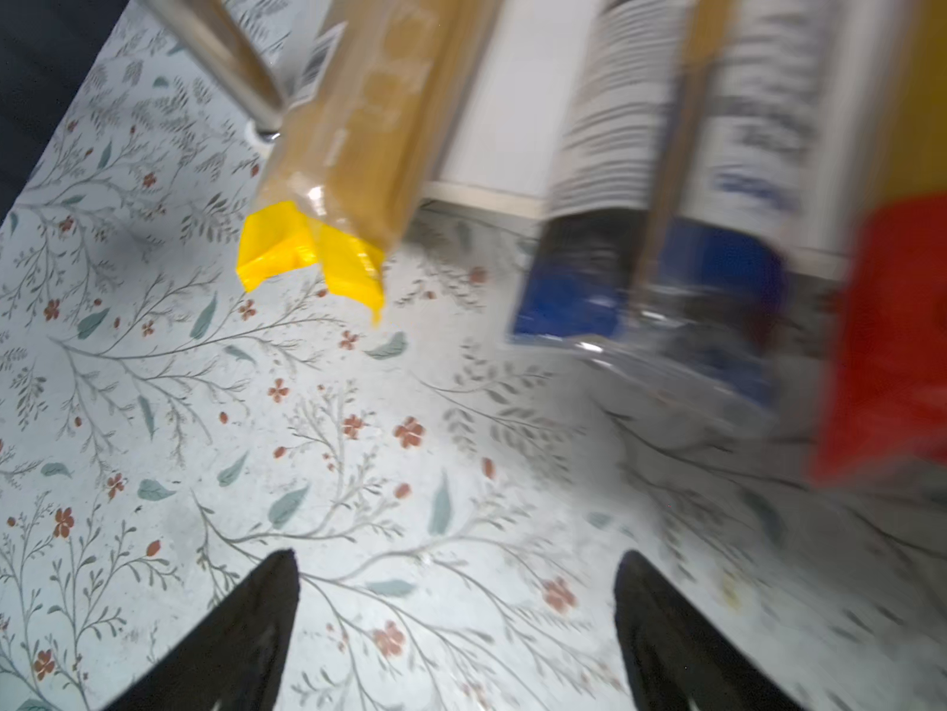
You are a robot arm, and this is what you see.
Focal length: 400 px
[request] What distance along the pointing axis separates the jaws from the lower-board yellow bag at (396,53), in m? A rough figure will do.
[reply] Roughly 0.14 m ahead of the tips.
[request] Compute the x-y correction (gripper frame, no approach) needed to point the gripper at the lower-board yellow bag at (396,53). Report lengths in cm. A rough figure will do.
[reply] The gripper should go 2 cm to the left and 11 cm up.
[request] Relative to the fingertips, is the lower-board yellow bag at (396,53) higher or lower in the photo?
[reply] The lower-board yellow bag at (396,53) is higher in the photo.
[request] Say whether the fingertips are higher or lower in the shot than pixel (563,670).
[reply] In the shot, the fingertips appear higher than pixel (563,670).
